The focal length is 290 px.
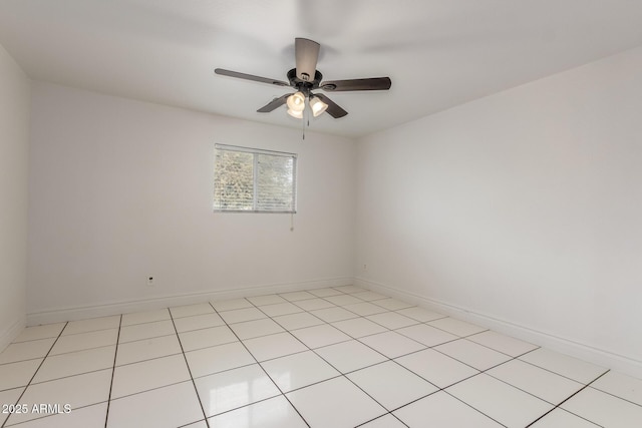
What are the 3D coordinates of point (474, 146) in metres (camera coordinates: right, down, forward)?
(1.68, -0.74, 3.14)

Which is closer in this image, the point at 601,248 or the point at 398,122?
the point at 601,248

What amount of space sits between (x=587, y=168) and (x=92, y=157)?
4727mm

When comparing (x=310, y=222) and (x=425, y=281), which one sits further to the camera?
(x=310, y=222)

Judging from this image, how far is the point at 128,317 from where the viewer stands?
3.12 meters

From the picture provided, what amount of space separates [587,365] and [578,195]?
135 cm

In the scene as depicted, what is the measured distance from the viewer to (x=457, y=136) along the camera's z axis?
331cm

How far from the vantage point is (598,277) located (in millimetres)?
2299

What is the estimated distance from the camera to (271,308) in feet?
11.5

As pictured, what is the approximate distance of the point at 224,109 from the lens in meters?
3.55

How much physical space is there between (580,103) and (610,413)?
2.26m

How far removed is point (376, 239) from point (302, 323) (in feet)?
6.23

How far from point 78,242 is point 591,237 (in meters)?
4.82

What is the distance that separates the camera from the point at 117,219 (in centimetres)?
322

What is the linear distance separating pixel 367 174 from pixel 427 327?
96.8 inches

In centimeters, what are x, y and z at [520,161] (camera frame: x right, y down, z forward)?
(191, -50, 276)

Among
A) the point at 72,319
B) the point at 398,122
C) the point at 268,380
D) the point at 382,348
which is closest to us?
the point at 268,380

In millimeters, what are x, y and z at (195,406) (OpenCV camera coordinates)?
(-734, 1123, 1672)

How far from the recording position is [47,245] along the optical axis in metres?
2.91

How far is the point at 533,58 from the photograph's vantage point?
2.31 m

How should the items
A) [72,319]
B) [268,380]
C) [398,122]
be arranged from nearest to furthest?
[268,380] → [72,319] → [398,122]

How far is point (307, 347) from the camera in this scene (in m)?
2.45

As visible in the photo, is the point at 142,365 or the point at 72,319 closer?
the point at 142,365
